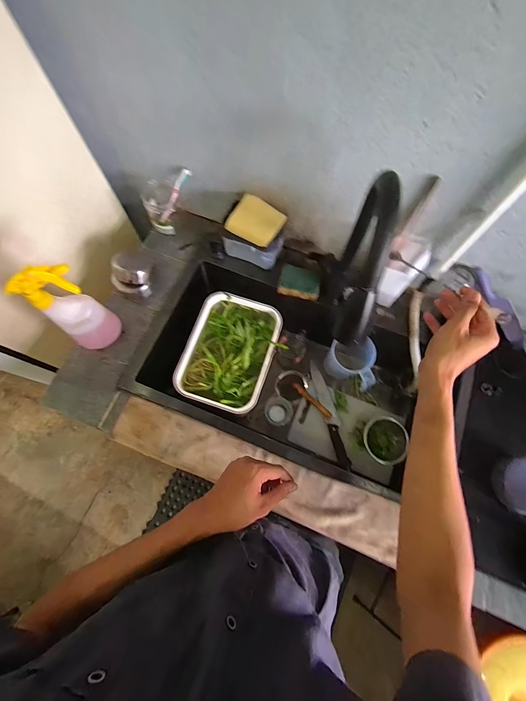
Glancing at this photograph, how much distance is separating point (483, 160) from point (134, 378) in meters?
0.74

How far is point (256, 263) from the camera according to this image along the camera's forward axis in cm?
77.7

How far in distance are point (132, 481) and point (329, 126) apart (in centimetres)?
156.3

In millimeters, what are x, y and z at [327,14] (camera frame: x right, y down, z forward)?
(81, -424, 378)

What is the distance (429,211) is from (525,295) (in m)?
0.30

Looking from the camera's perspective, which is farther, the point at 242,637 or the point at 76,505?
the point at 76,505

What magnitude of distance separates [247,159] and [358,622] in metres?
1.66

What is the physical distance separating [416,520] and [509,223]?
0.51 m

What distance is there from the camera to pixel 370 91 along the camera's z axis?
0.43 meters

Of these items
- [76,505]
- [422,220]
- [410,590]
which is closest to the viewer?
[410,590]

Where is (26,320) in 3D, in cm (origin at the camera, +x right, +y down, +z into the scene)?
(-61.8, -7.7, 78.5)

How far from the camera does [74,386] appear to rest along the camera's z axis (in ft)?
2.18

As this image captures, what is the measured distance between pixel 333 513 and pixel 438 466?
0.28m

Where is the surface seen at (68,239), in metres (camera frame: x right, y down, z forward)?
(-0.486, -0.278, 0.752)

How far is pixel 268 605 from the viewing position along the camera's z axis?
34.8 cm

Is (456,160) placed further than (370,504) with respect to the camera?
No

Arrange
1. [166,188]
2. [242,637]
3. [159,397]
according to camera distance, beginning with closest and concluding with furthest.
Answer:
[242,637] → [159,397] → [166,188]

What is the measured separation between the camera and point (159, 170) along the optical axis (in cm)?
72.8

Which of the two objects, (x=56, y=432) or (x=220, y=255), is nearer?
(x=220, y=255)

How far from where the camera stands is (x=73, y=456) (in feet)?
4.74

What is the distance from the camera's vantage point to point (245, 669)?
0.905ft

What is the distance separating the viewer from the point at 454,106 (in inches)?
16.11

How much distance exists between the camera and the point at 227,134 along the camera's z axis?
2.159 ft
